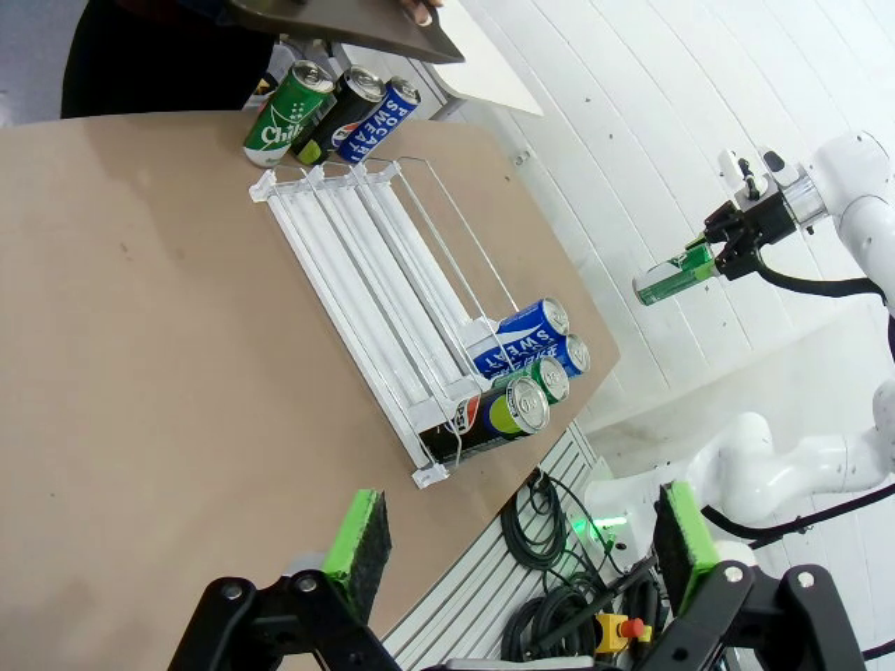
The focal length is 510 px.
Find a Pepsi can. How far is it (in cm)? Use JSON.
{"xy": [536, 327], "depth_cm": 58.3}
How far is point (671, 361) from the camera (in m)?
1.939
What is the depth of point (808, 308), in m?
1.560
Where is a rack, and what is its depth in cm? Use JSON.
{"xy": [399, 315], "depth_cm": 59.4}
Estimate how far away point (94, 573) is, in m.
0.269
